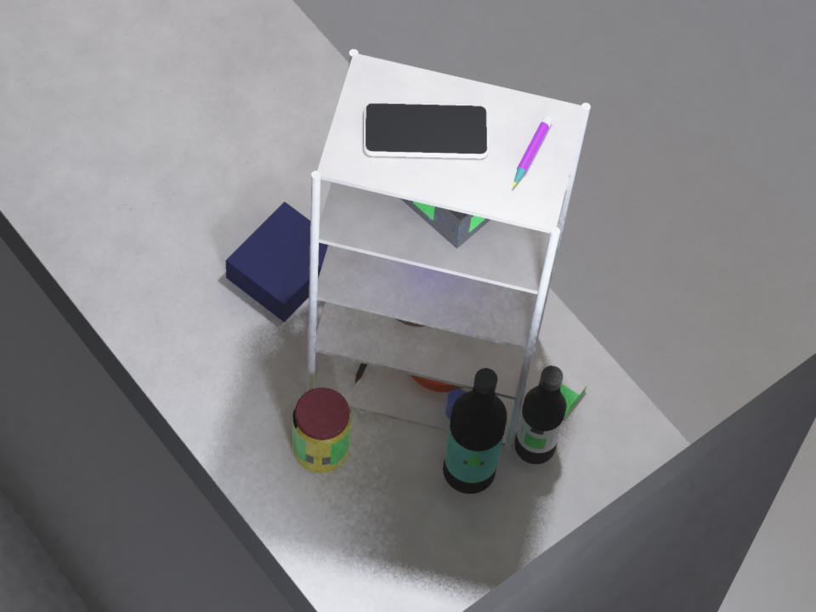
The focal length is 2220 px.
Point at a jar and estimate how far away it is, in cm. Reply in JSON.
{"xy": [321, 430], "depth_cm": 306.8}
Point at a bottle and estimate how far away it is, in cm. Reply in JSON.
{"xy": [475, 436], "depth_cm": 300.3}
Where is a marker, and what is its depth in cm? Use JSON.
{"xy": [532, 148], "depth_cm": 268.9}
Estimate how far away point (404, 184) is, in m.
2.67
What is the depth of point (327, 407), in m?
3.08
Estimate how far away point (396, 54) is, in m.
4.48
